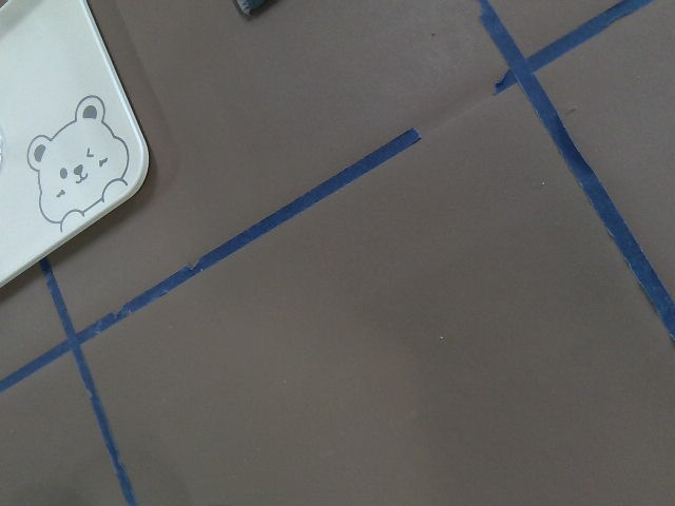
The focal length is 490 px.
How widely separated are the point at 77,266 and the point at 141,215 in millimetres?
77

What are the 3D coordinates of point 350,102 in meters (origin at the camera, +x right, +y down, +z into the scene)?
(0.008, -0.102, 0.335)

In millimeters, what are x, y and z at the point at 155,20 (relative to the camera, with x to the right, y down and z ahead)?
(-148, -186, 393)

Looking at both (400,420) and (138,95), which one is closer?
(400,420)

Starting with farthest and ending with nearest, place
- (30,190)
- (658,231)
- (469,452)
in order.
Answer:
(30,190) → (469,452) → (658,231)

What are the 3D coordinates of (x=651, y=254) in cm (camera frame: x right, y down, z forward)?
(17.5, 0.2, 27.3)

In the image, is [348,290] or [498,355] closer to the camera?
[498,355]

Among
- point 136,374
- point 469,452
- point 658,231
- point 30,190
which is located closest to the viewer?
point 658,231

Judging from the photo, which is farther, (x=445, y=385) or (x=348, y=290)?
(x=348, y=290)

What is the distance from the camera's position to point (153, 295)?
38.1 centimetres

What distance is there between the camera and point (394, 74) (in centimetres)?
32.6

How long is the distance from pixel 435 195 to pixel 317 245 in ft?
0.283

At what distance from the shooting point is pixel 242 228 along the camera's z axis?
1.176 ft

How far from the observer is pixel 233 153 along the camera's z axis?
36.3 cm

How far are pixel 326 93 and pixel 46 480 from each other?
1.284 feet

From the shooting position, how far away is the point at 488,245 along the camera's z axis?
0.302 meters

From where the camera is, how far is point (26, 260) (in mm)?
413

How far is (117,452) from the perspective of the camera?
0.386 metres

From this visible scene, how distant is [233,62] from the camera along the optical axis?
0.367 metres

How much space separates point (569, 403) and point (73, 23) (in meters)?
0.481

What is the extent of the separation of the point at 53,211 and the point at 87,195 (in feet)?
0.128

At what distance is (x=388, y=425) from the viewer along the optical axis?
318 mm

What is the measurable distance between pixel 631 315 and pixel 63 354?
421 millimetres
